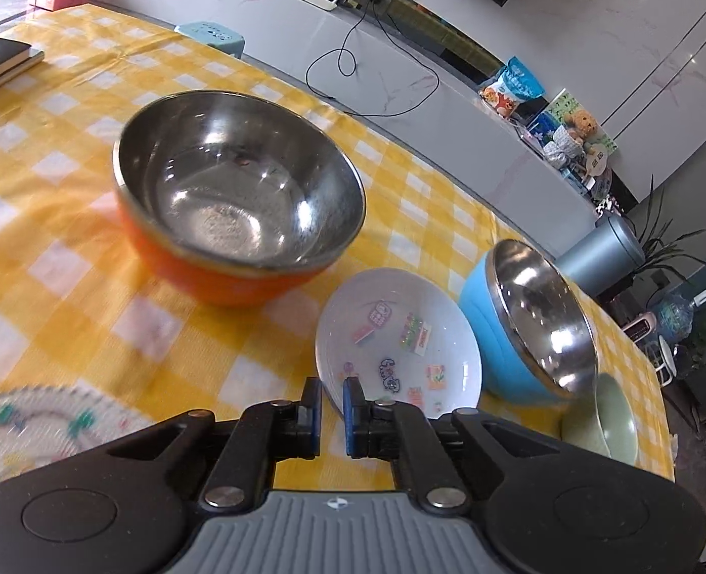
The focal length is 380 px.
(1) Which one's nearer, the blue steel-lined bowl @ (531, 324) or the white sticker plate @ (397, 339)?
Solution: The white sticker plate
(2) Does the teal stool @ (211, 35) appear deeper in the image than the grey bin @ (608, 258)?
Solution: Nope
(3) By how much does the camera's distance to the long white cabinet @ (436, 91) exceed its distance to the orange steel-lined bowl @ (238, 208)? A rough figure will do. Spell it out.
Solution: One hundred three centimetres
(4) How far is the green bowl @ (612, 423) from me, looking through this camera? A rough figure will do. Spell it out.
Solution: Twenty-nine centimetres
(5) Find which of the point at (322, 148) and the white patterned plate @ (26, 445) lies farther from the camera.
Solution: The point at (322, 148)
(6) farther from camera: the point at (328, 281) or the point at (465, 18)?
Solution: The point at (465, 18)
(7) Which has more distance from the camera: the point at (52, 438) or the point at (572, 188)?
Solution: The point at (572, 188)
